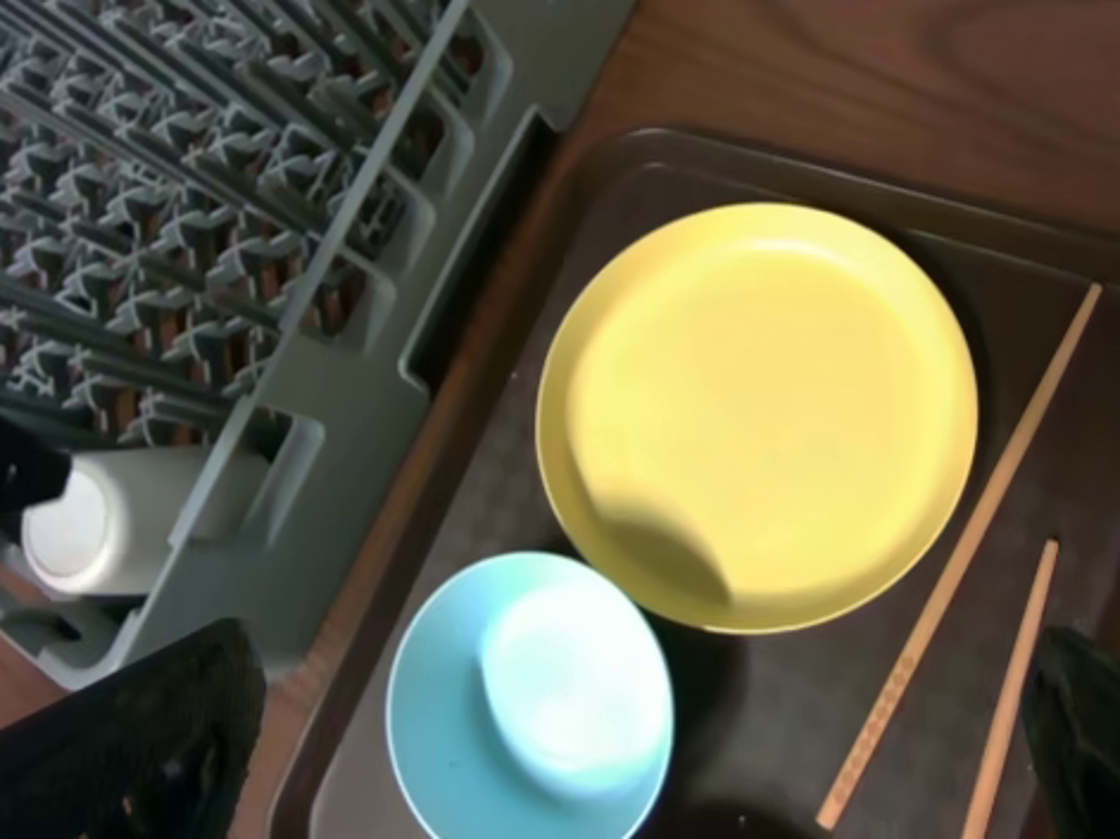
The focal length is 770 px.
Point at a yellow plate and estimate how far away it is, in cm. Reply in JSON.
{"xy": [759, 412], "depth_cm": 34.0}
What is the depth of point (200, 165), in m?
0.447
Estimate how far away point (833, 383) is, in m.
0.332
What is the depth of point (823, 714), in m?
0.305
